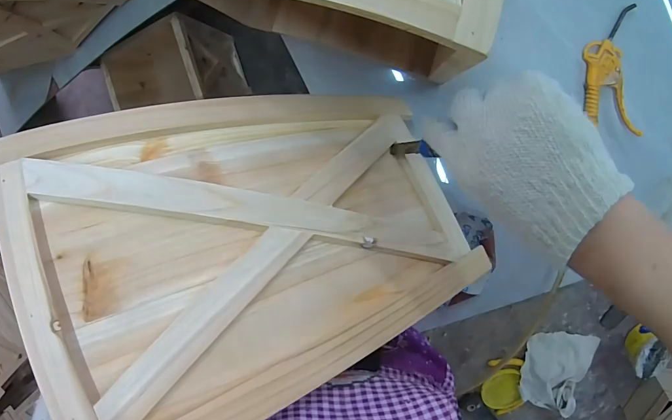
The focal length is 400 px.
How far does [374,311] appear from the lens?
0.937ft

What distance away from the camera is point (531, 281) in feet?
1.67

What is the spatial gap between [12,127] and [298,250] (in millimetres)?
1082

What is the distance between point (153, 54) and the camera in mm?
930

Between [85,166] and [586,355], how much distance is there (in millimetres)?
692

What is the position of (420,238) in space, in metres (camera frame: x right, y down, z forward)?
(0.074, 0.023, 0.345)

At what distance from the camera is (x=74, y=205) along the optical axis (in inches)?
8.44

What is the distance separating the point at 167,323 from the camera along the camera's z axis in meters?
0.21

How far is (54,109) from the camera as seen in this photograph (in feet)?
4.22

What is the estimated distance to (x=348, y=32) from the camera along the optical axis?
439mm

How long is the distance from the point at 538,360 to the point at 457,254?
330mm

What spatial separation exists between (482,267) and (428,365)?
0.16m

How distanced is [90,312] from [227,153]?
14.8cm

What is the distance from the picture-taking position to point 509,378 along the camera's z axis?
0.56 m

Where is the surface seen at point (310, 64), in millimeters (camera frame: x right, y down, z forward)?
(-29, -179, 468)

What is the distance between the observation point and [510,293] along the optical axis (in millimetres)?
518

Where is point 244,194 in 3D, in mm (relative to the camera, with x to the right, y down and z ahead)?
(-61, -11, 268)

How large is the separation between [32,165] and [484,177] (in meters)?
0.28
